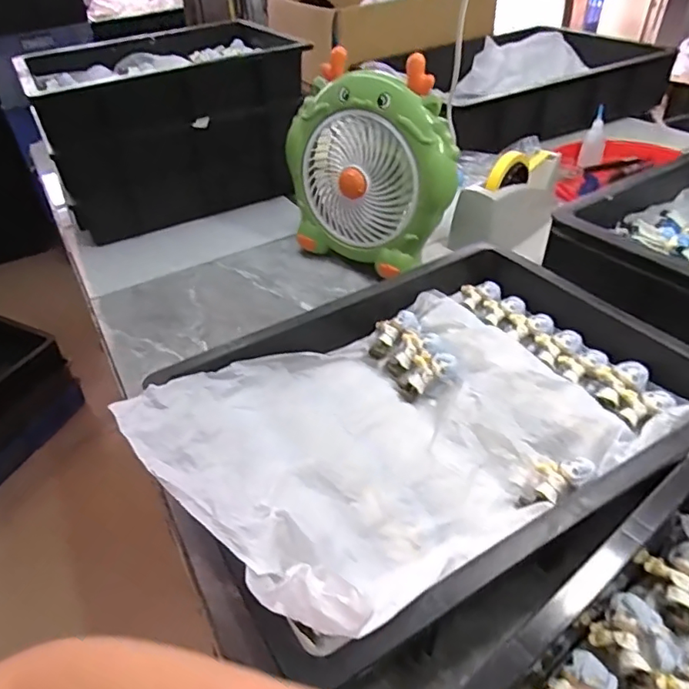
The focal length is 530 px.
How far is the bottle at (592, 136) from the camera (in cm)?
99.5
